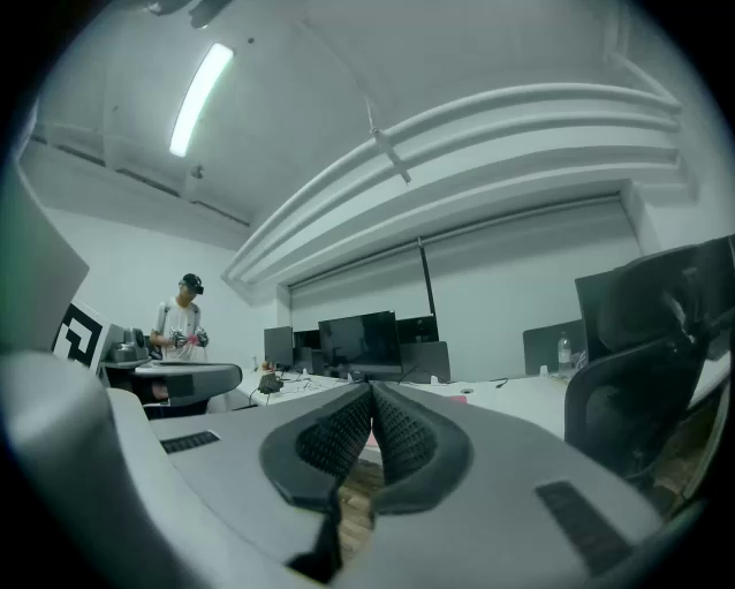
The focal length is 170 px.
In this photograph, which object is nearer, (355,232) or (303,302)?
(355,232)

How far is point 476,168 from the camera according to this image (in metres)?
0.897

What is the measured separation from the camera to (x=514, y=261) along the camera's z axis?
3.240 feet

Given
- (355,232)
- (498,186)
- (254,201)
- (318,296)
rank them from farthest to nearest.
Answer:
(254,201) → (318,296) → (355,232) → (498,186)

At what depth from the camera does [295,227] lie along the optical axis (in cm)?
147.2

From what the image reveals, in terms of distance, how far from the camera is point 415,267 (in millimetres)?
1410

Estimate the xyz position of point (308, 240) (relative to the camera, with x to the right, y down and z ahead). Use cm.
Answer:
(-61.6, -56.3, 172.6)

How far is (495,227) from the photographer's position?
1071 millimetres

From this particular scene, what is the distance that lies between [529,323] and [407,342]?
35.38 inches

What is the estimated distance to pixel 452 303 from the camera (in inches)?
47.62

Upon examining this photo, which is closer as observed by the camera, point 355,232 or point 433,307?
point 433,307

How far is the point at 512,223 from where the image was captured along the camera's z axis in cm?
100.3

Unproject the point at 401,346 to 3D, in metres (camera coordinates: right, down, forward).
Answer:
(0.216, 0.330, 1.076)

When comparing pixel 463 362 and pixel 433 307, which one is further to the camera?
pixel 433 307

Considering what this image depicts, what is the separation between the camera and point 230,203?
2672 mm

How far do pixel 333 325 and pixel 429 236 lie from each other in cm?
102.3

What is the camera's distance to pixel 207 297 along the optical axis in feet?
6.980

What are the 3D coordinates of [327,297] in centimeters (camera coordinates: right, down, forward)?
(-44.8, 3.9, 194.7)

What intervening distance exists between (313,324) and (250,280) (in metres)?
1.553

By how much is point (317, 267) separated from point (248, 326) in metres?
1.765

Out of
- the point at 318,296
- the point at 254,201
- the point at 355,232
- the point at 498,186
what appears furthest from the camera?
the point at 254,201

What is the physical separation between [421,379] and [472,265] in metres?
0.870

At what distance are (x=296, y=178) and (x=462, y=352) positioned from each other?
10.499 feet
